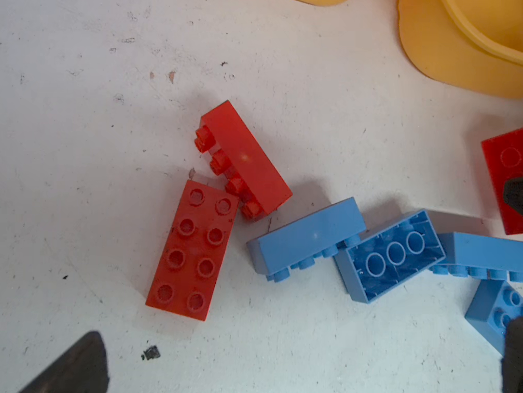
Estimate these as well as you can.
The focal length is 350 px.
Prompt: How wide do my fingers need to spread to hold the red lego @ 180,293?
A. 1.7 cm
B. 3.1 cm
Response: B. 3.1 cm

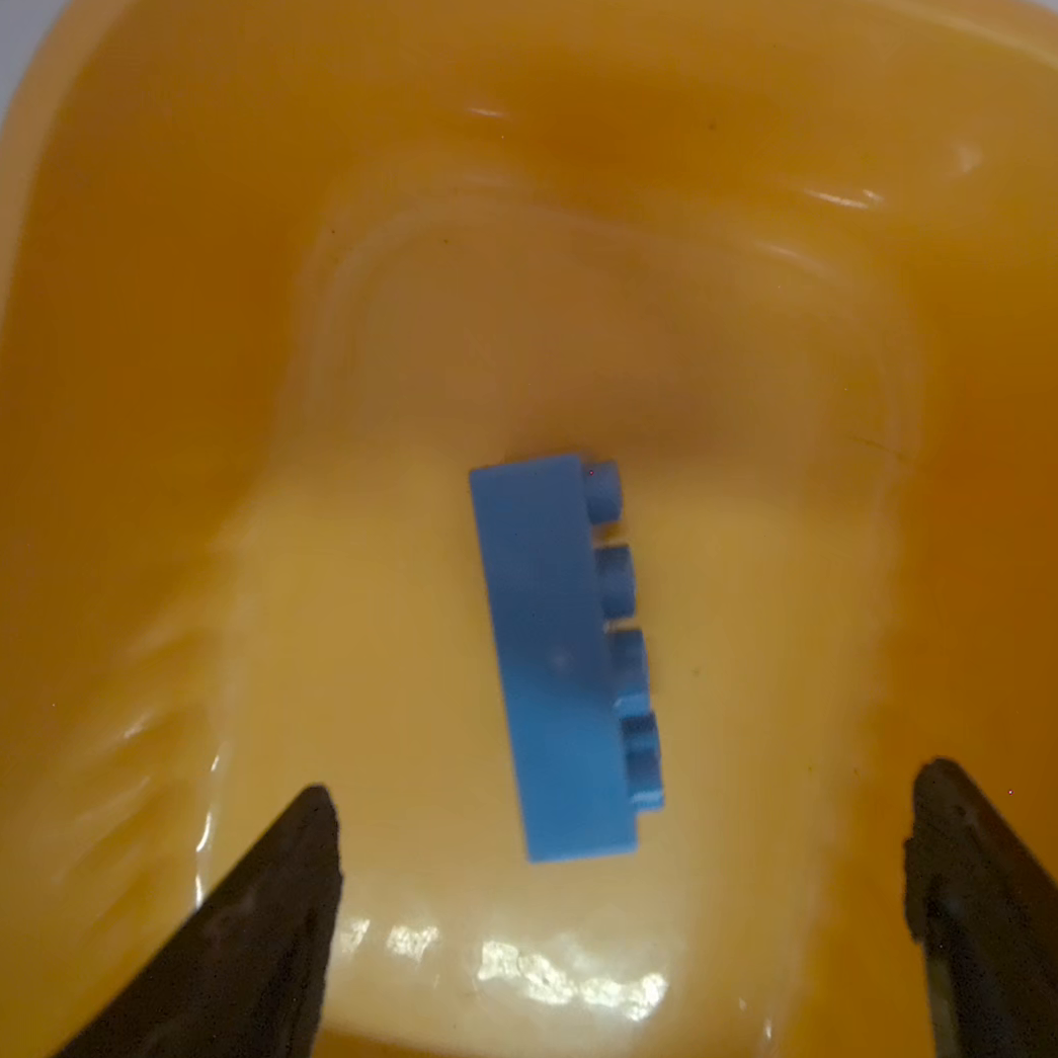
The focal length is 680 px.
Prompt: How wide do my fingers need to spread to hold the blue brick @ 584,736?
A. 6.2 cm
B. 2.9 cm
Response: B. 2.9 cm

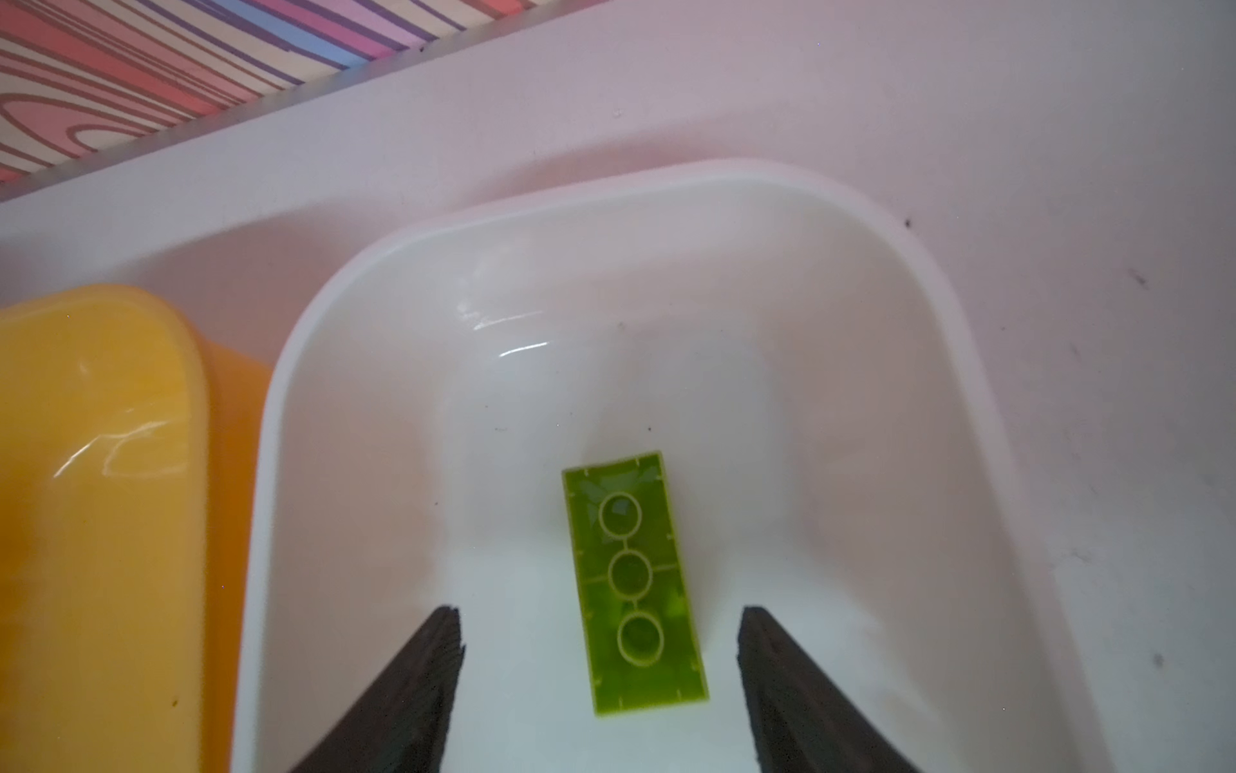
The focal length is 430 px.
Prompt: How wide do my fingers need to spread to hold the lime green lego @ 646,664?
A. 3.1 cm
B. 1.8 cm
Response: A. 3.1 cm

